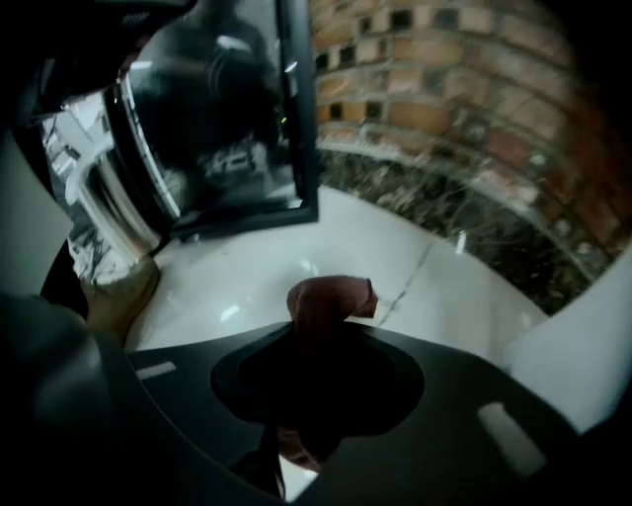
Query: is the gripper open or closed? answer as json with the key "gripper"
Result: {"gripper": "closed"}
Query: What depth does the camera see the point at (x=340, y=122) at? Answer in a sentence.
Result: The camera is 28.5 cm from the point at (x=340, y=122).
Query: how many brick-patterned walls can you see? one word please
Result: one
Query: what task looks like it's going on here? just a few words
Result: holding a cloth, maybe to wipe something
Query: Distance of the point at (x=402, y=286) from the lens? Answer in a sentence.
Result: It's about 19.6 cm away.
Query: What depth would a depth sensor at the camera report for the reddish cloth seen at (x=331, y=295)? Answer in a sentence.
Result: I'd say 9.9 cm.
